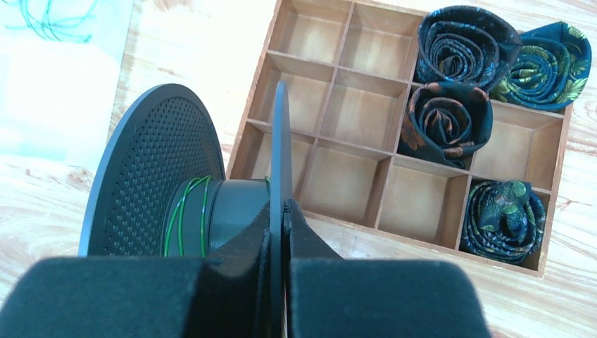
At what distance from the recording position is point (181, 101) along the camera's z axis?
0.17 meters

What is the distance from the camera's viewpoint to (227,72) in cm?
40.2

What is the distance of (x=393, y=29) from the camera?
15.12 inches

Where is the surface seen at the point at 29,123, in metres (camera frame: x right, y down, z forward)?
(-0.363, -0.059, 0.408)

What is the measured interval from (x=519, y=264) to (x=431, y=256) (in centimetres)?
8.8

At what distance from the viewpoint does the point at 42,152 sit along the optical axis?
0.40 meters

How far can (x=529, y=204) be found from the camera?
0.30 meters

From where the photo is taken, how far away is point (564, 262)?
1.139 feet

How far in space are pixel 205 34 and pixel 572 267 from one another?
1.760 ft

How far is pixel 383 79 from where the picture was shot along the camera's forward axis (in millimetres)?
341

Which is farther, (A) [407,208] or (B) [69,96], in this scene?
(B) [69,96]

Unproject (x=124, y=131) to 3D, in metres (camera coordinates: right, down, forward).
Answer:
(-0.071, -0.015, 0.125)

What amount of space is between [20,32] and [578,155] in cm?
74.8

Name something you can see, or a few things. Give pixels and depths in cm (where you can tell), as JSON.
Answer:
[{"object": "spool", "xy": [151, 169], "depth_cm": 14.5}, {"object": "wooden divided box", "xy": [331, 105]}]

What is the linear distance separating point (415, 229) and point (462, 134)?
121mm

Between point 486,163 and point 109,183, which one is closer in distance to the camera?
point 109,183

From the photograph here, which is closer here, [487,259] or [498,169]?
[487,259]

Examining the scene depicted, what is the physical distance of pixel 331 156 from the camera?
37.6 centimetres
